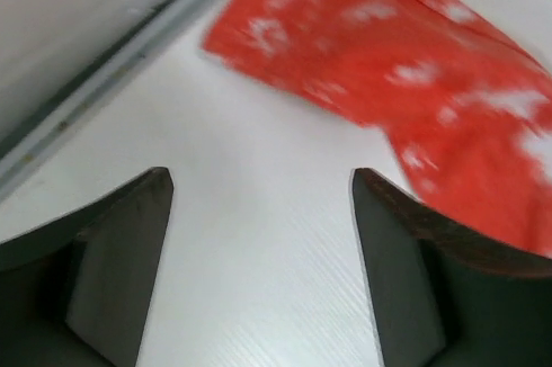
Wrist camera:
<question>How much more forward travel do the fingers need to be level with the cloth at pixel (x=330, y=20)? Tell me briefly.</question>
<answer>About 0.179 meters.</answer>
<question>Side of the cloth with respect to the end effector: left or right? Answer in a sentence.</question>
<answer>That's right.</answer>
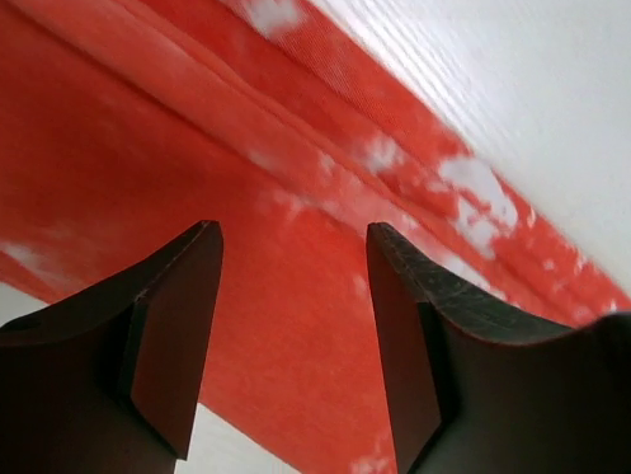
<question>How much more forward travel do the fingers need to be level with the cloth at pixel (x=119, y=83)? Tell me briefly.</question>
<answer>About 0.046 meters.</answer>
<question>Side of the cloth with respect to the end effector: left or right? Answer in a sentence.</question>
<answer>That's left.</answer>
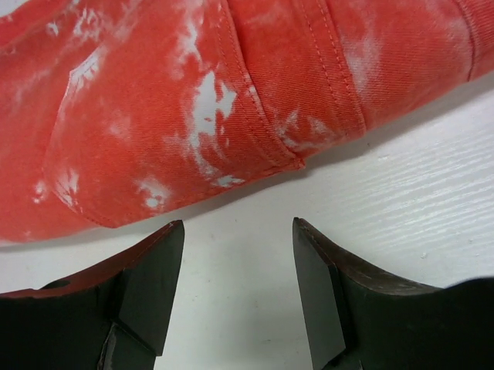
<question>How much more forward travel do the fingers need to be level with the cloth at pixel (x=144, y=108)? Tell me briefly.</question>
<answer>About 0.062 meters.</answer>
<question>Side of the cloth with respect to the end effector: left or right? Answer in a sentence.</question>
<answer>That's left.</answer>
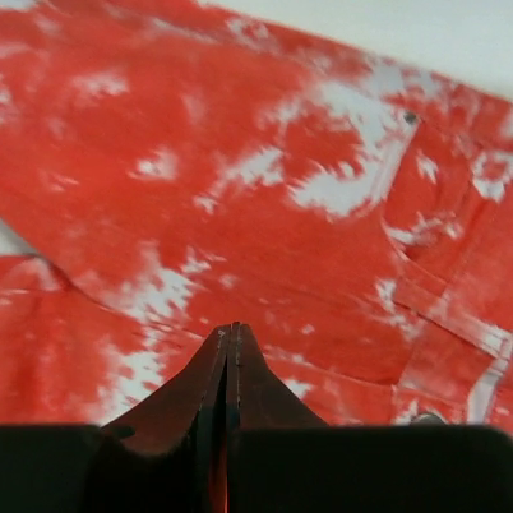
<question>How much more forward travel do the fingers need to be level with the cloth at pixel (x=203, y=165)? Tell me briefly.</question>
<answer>About 0.176 meters.</answer>
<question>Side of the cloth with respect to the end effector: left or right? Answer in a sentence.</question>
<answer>That's left.</answer>
